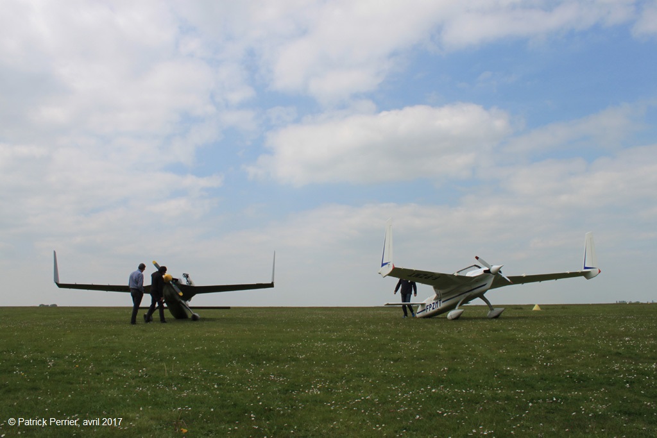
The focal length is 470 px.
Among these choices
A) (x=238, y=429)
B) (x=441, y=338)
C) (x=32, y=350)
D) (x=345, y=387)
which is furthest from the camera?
(x=441, y=338)

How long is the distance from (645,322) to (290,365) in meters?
16.8

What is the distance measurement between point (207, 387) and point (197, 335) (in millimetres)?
6658

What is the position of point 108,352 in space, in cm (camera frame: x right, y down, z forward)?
(-666, 403, 1420)

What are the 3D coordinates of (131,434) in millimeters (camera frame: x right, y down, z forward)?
(-3660, 4000, 8719)

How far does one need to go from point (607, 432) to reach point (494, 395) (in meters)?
2.48

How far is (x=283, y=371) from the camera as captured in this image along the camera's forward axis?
12.6 metres

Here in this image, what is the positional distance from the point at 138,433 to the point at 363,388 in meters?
5.05

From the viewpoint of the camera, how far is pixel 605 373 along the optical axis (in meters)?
11.9

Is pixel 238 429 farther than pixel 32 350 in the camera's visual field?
No

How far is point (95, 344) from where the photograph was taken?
15.4m

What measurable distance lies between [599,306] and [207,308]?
3259 cm

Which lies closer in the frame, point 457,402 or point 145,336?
point 457,402

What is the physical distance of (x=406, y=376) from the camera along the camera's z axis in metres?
12.2

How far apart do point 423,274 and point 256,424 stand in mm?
16479

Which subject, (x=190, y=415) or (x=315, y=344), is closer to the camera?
(x=190, y=415)

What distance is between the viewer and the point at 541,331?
17.6 m

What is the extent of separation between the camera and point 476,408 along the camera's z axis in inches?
393

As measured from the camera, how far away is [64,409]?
977 centimetres

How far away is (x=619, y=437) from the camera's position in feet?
27.4

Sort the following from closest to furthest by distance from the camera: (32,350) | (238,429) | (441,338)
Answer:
(238,429), (32,350), (441,338)

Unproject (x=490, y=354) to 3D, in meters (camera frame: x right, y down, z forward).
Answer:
(4.86, 4.06, 14.09)

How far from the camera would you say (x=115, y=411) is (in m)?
9.78
